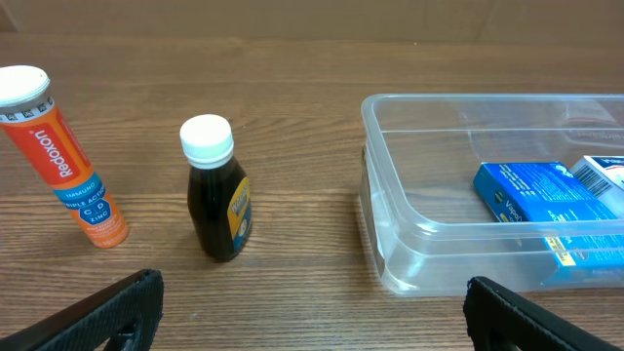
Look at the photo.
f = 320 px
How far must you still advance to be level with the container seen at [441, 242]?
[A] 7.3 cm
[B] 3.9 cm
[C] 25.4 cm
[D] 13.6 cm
[A] 7.3 cm

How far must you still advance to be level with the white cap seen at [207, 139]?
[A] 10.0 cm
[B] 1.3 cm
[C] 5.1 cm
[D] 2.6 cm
[A] 10.0 cm

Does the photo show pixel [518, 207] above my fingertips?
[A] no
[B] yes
[B] yes

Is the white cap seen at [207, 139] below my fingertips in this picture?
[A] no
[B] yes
[A] no

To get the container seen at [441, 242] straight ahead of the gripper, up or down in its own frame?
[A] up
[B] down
[B] down

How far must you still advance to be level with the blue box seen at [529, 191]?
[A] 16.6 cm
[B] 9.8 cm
[A] 16.6 cm

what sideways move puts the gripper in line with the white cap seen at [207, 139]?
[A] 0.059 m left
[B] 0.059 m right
[A] 0.059 m left

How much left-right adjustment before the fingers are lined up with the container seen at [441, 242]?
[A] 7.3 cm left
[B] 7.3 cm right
[B] 7.3 cm right

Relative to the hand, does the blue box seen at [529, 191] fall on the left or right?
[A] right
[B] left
[A] right

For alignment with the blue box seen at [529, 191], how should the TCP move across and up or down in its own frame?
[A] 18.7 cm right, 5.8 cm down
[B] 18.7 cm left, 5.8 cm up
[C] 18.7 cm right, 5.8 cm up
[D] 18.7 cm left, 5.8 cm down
[A] 18.7 cm right, 5.8 cm down

